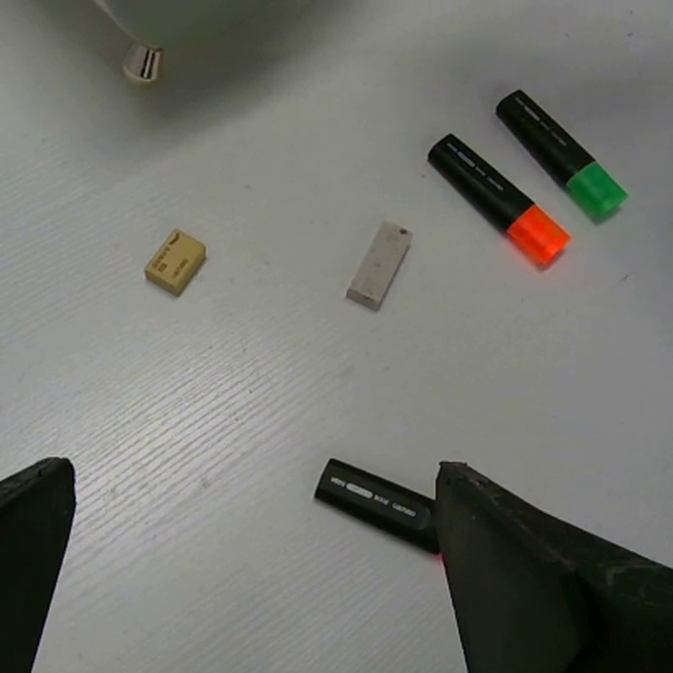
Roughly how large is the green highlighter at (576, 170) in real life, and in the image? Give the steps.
True size ~ 10.5 cm
Opposite edges: (508, 97), (614, 211)
Size in the image = sqrt((614 - 508)**2 + (211 - 97)**2) = 156 px
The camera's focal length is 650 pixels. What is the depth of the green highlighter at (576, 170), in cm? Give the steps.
Distance from the camera = focal length * true size / size in the image = 650 * 10.5 / 156 = 43.8 cm
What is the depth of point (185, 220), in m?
0.395
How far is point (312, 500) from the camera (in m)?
0.354
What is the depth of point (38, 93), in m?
0.409
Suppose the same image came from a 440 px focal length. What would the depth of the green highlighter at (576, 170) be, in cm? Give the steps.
Distance from the camera = focal length * true size / size in the image = 440 * 10.5 / 156 = 29.6 cm
